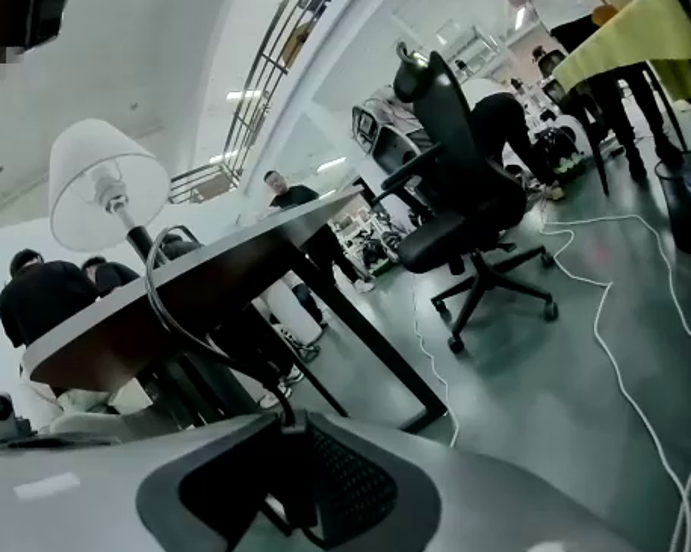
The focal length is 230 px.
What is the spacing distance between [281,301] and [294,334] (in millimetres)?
320

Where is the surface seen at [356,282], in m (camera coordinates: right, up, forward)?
(0.130, -0.072, 2.826)

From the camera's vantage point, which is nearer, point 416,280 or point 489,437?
point 489,437

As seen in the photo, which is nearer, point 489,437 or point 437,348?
point 489,437

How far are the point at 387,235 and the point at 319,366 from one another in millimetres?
1720

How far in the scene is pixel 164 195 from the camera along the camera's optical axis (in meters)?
0.34

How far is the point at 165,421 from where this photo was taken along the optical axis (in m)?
0.42

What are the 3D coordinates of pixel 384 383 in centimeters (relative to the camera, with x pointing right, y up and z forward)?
(20.8, -52.2, 106.9)

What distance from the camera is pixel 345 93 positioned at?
9.973ft

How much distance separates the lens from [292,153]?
3867 mm

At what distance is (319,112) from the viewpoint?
2705 mm

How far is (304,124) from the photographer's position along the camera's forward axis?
320.6 centimetres

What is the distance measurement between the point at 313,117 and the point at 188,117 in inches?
140.19

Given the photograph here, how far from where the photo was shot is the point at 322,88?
8.497 ft

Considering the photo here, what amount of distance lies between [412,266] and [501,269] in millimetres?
485

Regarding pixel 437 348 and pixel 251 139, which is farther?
pixel 251 139

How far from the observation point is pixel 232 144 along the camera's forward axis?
4030 mm

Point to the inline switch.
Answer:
(288, 478)
